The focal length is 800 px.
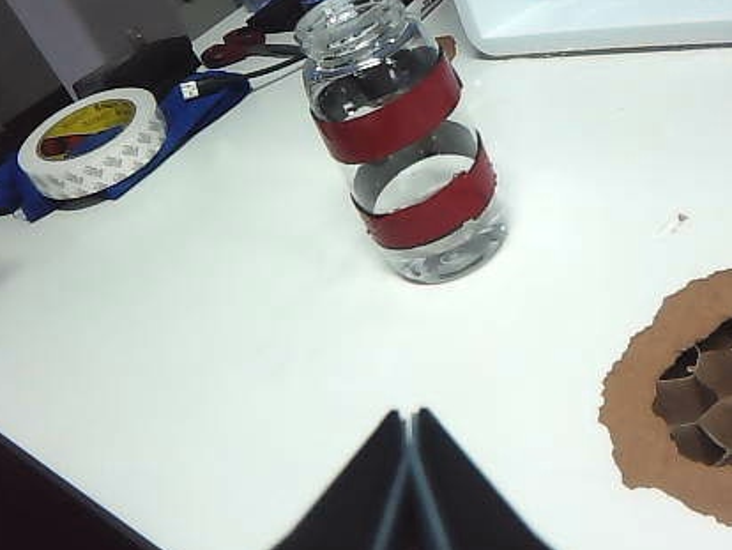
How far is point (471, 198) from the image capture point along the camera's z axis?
34.3 centimetres

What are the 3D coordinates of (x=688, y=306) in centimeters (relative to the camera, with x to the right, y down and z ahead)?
(11.9, 1.2, 29.6)

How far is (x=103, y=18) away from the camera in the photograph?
2.290m

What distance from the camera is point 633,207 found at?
1.155 feet

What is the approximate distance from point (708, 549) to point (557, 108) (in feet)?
0.908

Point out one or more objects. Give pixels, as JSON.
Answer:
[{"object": "water bottle", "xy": [405, 133]}]

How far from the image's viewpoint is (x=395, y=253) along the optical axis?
1.192ft

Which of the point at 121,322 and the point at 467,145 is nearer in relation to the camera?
the point at 467,145

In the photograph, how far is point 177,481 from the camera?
0.350 metres

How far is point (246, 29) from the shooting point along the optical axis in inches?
32.52

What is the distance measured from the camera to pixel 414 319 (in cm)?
35.9

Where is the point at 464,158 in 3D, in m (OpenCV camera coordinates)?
(0.042, -0.049, 0.336)

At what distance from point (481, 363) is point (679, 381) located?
0.077 metres

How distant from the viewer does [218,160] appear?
1.960 feet

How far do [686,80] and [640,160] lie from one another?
6.8cm

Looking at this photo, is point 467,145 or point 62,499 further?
point 62,499

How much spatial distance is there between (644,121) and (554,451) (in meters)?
0.201

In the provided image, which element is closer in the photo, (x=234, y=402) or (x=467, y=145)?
(x=467, y=145)
